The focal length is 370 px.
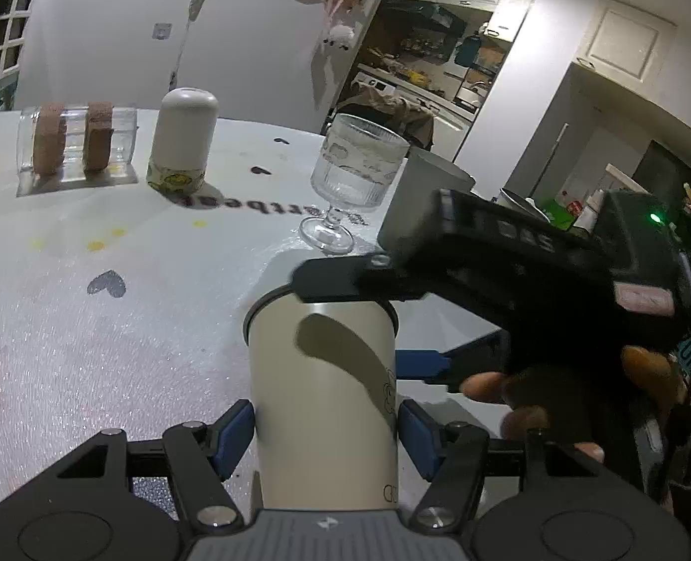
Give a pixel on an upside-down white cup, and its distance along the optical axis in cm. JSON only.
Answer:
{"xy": [183, 142], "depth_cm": 31.9}

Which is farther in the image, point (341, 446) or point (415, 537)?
point (341, 446)

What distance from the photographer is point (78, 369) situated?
0.161 metres

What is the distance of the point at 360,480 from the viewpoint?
107 mm

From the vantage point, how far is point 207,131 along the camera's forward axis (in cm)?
33.1

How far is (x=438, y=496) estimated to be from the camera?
0.064 m

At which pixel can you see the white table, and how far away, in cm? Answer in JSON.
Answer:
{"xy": [78, 356], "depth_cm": 16.6}

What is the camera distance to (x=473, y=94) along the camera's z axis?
205.3 centimetres

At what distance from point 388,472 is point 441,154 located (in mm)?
2347

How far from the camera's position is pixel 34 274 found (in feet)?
0.635

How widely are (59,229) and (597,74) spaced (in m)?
2.029

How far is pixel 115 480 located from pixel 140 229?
0.864ft

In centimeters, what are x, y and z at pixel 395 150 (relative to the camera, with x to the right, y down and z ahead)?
(4.3, -11.3, 30.6)

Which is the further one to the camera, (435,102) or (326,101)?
(435,102)

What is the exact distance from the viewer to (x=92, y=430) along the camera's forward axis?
13.9 centimetres

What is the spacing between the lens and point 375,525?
5.4 cm

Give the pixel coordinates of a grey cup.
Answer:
(427, 192)

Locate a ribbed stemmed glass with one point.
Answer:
[352,177]

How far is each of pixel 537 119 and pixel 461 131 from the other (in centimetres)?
54.9

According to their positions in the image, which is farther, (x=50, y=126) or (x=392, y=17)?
(x=392, y=17)

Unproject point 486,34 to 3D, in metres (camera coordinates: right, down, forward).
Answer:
(0.895, -1.568, 1.840)

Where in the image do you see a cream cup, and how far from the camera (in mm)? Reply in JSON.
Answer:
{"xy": [322, 396], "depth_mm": 117}
